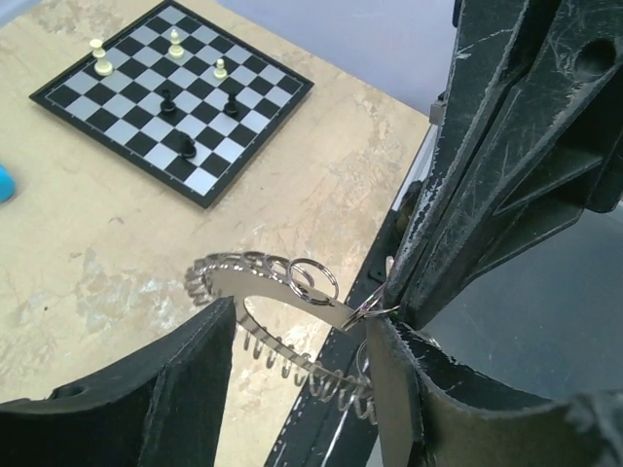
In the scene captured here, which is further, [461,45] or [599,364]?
[599,364]

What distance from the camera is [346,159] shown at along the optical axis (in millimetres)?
714

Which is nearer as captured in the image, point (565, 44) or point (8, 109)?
point (565, 44)

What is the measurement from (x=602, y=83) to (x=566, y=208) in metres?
0.057

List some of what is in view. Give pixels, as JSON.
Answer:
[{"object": "keyring", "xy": [269, 290]}]

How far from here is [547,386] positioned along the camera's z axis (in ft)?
1.957

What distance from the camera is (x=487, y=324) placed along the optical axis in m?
0.620

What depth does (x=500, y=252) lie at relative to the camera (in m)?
0.134

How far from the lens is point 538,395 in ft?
1.930

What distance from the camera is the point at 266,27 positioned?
0.834 metres

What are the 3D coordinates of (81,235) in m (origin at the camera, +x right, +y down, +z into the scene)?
(-0.310, 0.003, 0.568)

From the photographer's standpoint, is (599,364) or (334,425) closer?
(334,425)

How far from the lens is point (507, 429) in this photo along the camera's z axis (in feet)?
0.143

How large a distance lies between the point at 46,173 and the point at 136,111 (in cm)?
15.7

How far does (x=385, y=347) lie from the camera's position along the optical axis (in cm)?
10.3

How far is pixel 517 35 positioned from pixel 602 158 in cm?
5.1

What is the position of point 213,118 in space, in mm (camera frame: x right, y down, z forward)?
(-156, -184, 672)

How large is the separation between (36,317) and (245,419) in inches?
11.22
